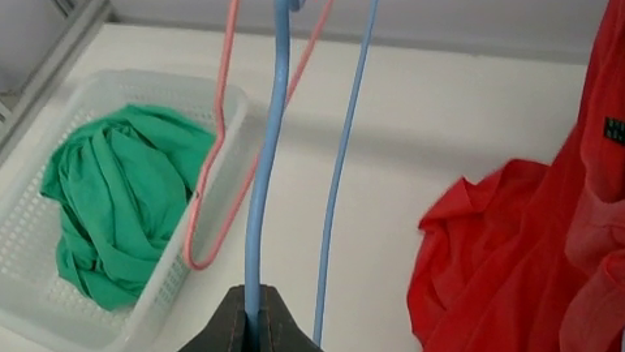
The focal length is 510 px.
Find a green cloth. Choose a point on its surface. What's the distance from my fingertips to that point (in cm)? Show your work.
Where the fingertips would meet: pixel (252, 298), depth: about 14.9 cm
Green cloth: pixel (120, 176), depth: about 59.9 cm
Forward = object depth - fingertip depth = 59.9 - 14.9 = 45.0 cm
Right of the fingertips: about -15.9 cm
Down from the fingertips: about -9.1 cm
Distance = sqrt(forward^2 + right^2 + down^2) = sqrt(45.0^2 + (-15.9)^2 + (-9.1)^2) = 48.6 cm
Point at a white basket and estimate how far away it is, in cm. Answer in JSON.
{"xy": [8, 278], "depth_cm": 63.8}
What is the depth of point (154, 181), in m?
0.593
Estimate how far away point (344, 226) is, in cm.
58.9
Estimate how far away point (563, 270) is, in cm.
42.7
